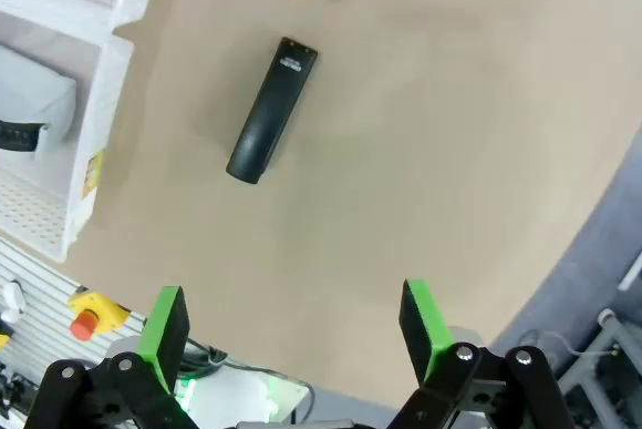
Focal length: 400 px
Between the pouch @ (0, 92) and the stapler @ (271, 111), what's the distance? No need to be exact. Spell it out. twenty-seven centimetres
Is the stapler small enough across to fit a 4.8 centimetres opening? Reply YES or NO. YES
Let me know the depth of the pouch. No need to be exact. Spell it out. thirty-one centimetres
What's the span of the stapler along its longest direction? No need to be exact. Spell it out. twelve centimetres
